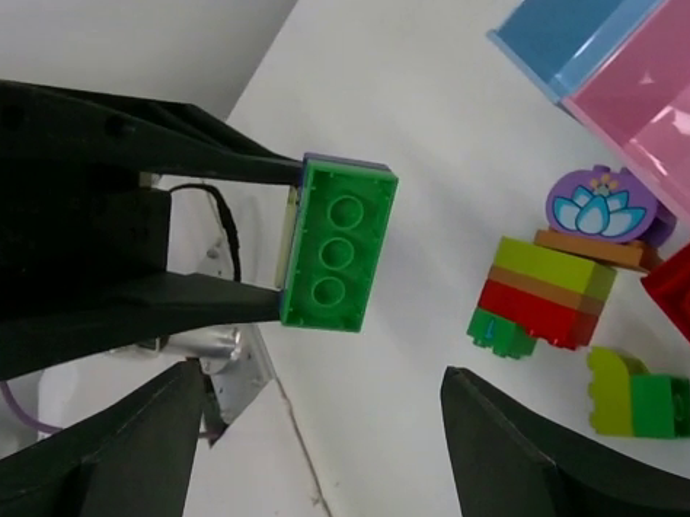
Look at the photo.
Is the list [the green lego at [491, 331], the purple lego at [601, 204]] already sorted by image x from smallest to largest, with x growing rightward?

yes

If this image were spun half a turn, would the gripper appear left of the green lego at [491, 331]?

no

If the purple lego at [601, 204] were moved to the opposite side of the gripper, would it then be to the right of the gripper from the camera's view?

no

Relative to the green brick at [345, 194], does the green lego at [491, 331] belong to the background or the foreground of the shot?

the background

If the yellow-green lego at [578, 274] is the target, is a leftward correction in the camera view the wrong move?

yes

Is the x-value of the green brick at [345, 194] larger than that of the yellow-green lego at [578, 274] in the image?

no

